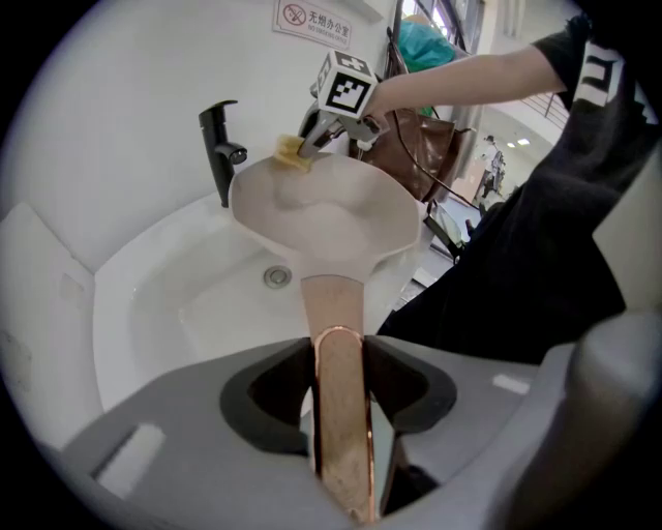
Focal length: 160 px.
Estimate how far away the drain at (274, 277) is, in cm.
32.0
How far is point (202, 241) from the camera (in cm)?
23.2
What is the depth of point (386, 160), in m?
0.463
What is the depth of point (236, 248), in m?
0.285
